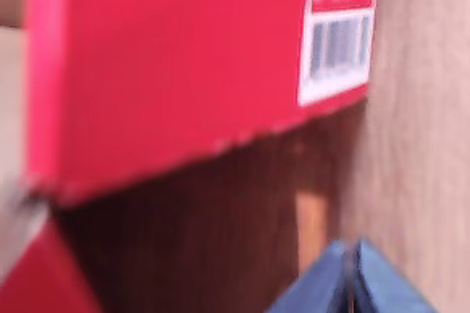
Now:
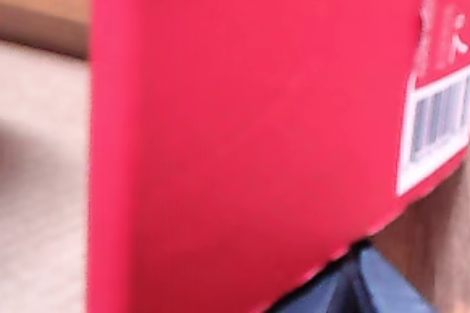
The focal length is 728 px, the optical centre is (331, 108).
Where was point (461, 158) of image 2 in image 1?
[359, 94]
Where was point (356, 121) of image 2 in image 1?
[249, 25]
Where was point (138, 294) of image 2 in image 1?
[60, 106]
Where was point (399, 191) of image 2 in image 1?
[301, 100]
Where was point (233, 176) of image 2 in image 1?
[139, 35]
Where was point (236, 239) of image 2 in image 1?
[142, 89]
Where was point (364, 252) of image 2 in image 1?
on the gripper
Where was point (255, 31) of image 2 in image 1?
out of view
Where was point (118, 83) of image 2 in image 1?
out of view
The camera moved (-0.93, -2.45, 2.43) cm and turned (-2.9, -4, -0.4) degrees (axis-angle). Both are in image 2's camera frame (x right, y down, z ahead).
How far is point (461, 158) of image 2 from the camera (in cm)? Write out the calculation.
In image 1: (359, 94)
Lens distortion: small
Corrected for the turn = (359, 94) rotated by (2.9, 4, 0.4) degrees = (410, 57)
Parallax in y = 57 − 158 = -101 px
Pixels from centre = 57 − 108 = -51 px
Depth = (focal length × move down − pixels from centre × move ahead) ÷ parallax = (728 × (-2.45) − (-51) × 2.43) ÷ (-101) = (-1783.6 − (-123.93)) ÷ (-101) = -1659.67 ÷ (-101) = 16.4 cm
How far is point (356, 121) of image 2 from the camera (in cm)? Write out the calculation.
In image 1: (249, 25)
Lens distortion: small
Corrected for the turn = (249, 25) rotated by (2.9, 4, 0.4) degrees = (300, -12)
Parallax in y = -12 − 121 = -133 px
Pixels from centre = -12 − 108 = -120 px
Depth = (focal length × move down − pixels from centre × move ahead) ÷ parallax = (728 × (-2.45) − (-120) × 2.43) ÷ (-133) = (-1783.6 − (-291.6)) ÷ (-133) = -1492 ÷ (-133) = 11.2 cm
